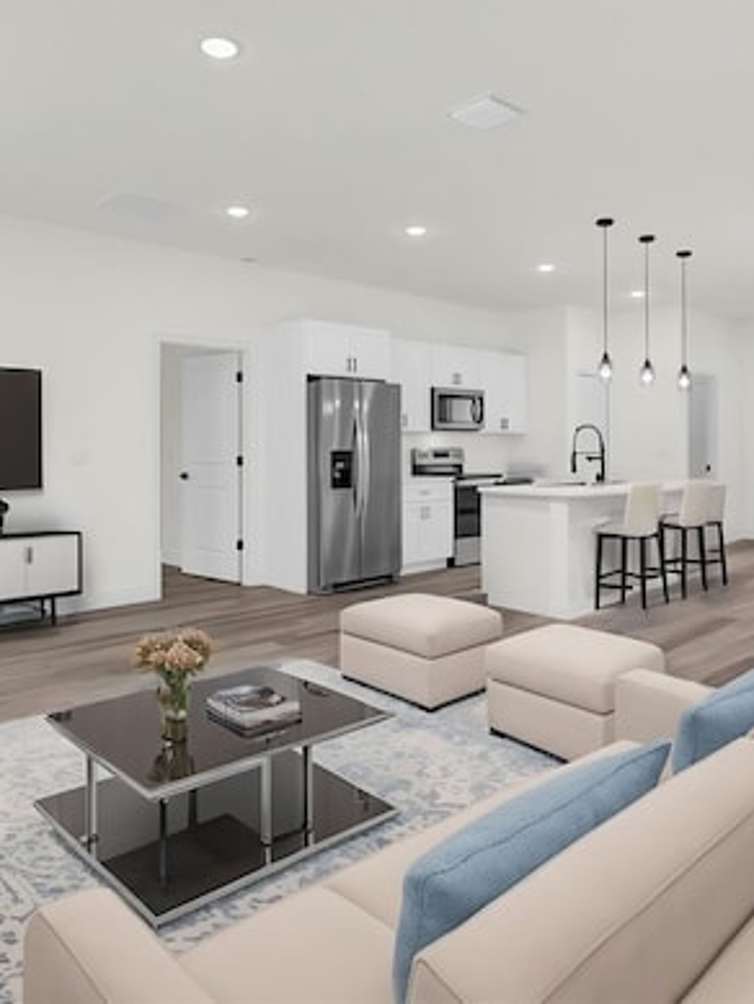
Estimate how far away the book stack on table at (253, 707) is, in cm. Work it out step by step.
Edge pixels: (211, 719), (296, 699)
True size ≈ 29.3 cm
Size in pixels = sqrt((296 - 211)^2 + (719 - 699)^2) = 87 px
Focal length ≈ 770 px
Depth = focal length * true size / size in pixels = 770 * 29.3 / 87 = 259.3 cm
